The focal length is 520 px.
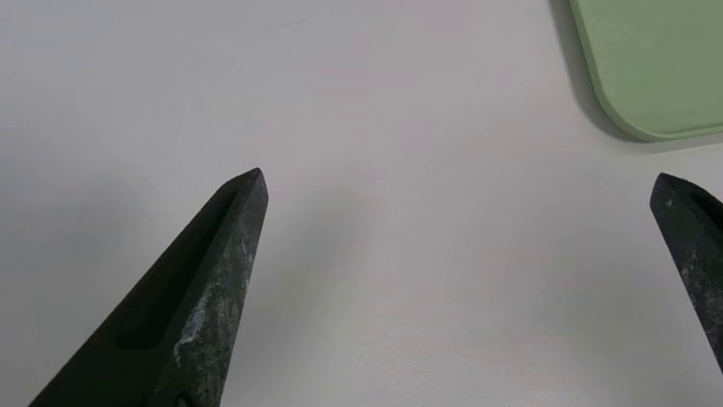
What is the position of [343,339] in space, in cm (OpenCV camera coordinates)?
(-0.7, 6.0, 23.2)

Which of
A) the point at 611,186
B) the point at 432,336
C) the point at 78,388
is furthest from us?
the point at 611,186

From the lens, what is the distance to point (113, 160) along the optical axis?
24.6 centimetres

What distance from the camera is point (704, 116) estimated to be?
0.860 feet

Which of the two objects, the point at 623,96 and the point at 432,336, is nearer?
the point at 432,336

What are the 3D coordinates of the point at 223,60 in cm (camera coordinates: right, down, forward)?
(-6.6, -6.9, 26.0)

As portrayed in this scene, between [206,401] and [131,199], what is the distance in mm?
175

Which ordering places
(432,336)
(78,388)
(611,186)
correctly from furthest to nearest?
(611,186)
(432,336)
(78,388)

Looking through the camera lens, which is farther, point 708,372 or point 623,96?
point 623,96

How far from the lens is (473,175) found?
25.2 cm

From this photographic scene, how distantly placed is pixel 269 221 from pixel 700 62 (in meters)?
0.249

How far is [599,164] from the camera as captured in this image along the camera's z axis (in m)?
0.256

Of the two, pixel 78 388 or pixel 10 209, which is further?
pixel 10 209

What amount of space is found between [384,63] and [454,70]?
1.43 inches

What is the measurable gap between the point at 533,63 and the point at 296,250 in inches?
6.17

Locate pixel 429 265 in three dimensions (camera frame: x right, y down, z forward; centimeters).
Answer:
(3.2, 2.9, 24.0)

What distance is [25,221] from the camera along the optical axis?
0.783 ft

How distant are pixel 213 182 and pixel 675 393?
9.44 inches

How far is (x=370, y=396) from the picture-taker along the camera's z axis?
0.742 feet

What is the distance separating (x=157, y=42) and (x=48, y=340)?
142mm

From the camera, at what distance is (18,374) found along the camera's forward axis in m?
0.224

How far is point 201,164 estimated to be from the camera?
0.248 metres

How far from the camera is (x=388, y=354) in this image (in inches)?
9.08
